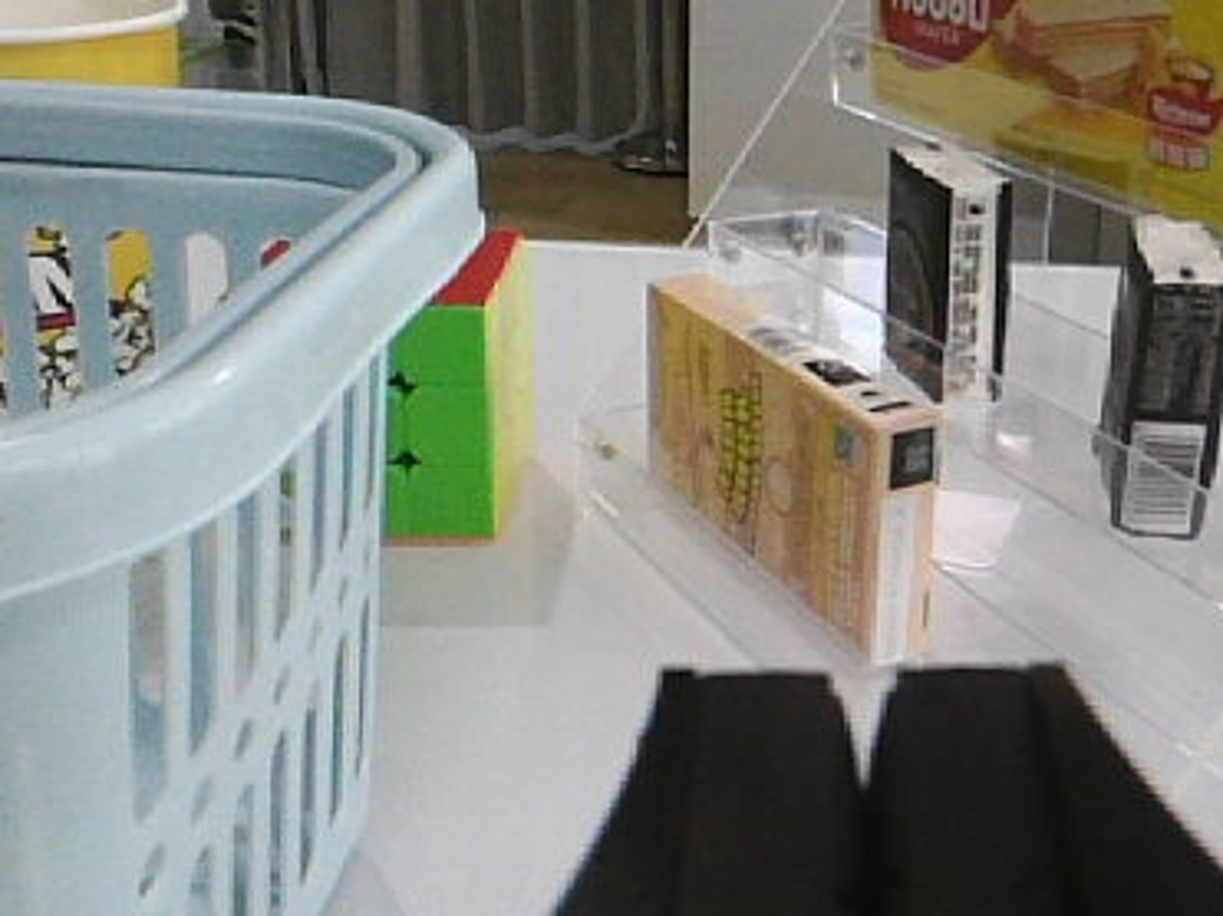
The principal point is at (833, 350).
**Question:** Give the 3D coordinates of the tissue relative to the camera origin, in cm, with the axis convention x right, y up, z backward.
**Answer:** (3.5, 2.5, -50.0)

